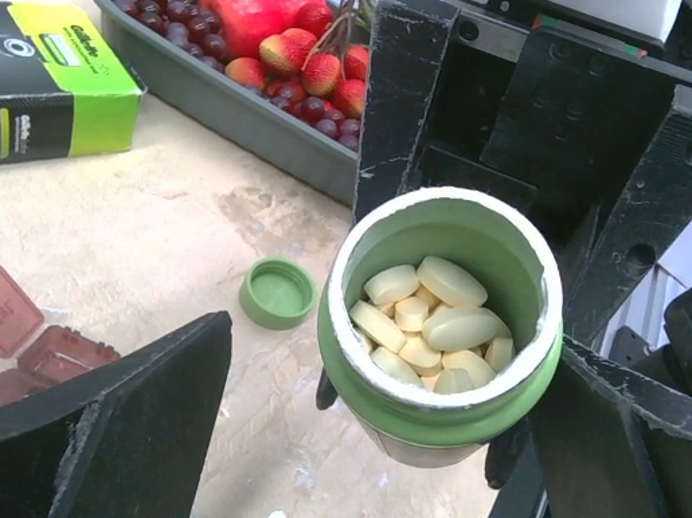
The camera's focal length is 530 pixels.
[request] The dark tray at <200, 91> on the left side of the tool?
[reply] Yep.
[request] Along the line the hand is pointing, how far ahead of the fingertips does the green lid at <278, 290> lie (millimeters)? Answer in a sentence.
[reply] Depth-wise, along the approach, the green lid at <278, 290> lies in front of the fingers by 143 mm.
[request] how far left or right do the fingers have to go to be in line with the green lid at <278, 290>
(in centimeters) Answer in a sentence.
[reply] The side offset from the fingertips to the green lid at <278, 290> works out to 7.8 cm left.
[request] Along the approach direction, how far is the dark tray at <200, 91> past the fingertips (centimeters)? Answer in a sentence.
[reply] To be level with the dark tray at <200, 91>, the gripper must still advance 28.8 cm.
